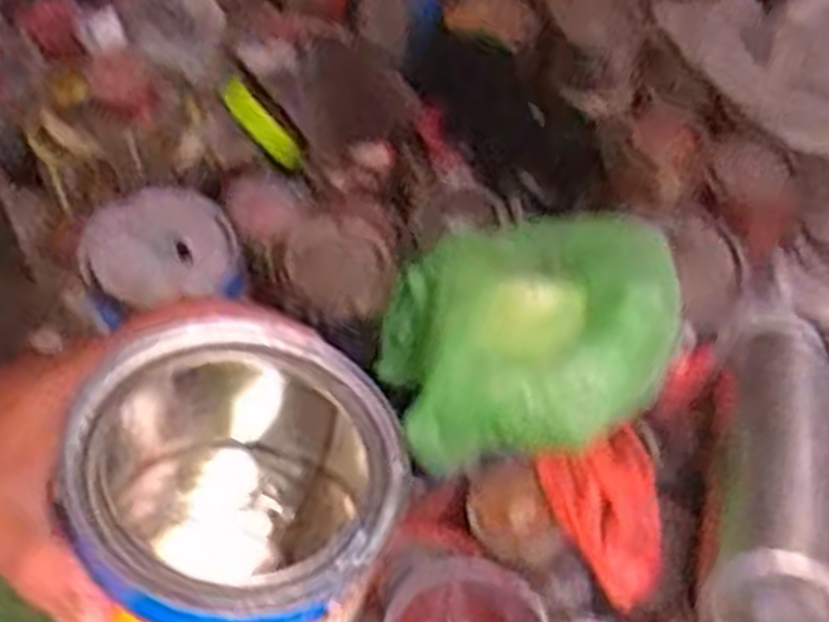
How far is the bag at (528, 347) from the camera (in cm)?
61.7
